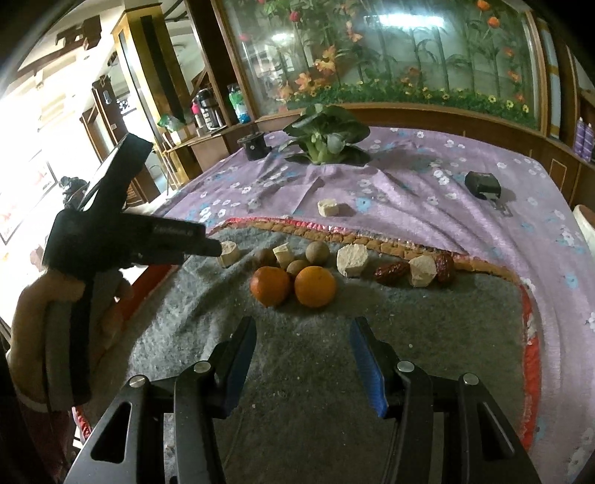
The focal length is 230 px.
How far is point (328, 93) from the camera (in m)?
1.020
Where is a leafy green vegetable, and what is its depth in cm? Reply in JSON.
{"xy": [327, 133], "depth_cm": 33.2}
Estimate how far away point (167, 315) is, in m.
0.217
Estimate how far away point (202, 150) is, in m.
1.480
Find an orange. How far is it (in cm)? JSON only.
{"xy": [315, 286], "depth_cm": 17.4}
